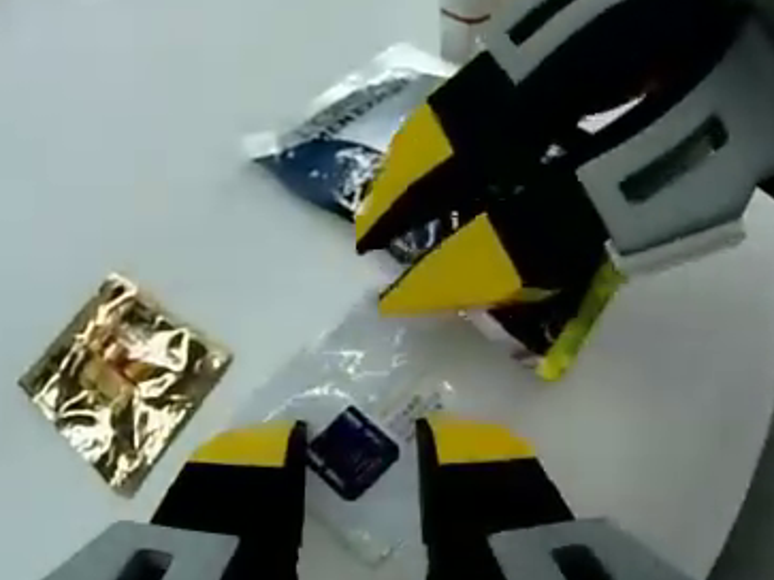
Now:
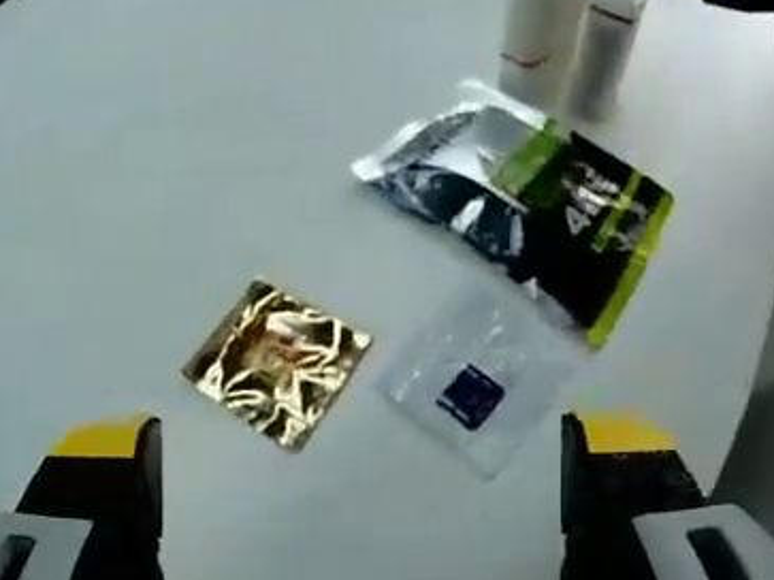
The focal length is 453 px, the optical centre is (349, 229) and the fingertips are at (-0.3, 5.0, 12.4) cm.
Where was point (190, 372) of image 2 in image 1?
[28, 384]
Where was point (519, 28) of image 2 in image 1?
out of view
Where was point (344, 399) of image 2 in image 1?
[188, 435]
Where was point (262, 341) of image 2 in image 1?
[104, 353]
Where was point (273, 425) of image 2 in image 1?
[105, 459]
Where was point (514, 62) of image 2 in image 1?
[456, 19]
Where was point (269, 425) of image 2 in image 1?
[101, 459]
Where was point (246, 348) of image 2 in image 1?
[87, 360]
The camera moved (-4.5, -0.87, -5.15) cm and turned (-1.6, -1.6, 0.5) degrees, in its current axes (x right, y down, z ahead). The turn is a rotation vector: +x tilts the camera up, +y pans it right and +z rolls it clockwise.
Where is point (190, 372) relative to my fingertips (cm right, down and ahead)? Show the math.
Same point in image 1: (28, 384)
Lens distortion: too large to triangulate
Estimated depth ≈ 19.0 cm
Right of the camera ≈ -7.2 cm
Down from the camera ≈ 6.5 cm
From the fingertips = (right, down, depth) − fingertips = (-7.2, 6.5, 19.0) − (-0.3, 5.0, 12.4) = (-6.9, 1.5, 6.6) cm
Would closing now pinch that exact spot? no
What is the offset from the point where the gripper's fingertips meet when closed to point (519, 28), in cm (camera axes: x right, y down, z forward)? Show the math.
Same point in image 1: out of view, so can't triangulate
Estimated depth ≈ 23.5 cm
Right of the camera ≈ 10.0 cm
Down from the camera ≈ -11.8 cm
From the fingertips = (right, down, depth) − fingertips = (10.0, -11.8, 23.5) − (-0.3, 5.0, 12.4) = (10.3, -16.8, 11.1) cm
Would closing now pinch that exact spot? no
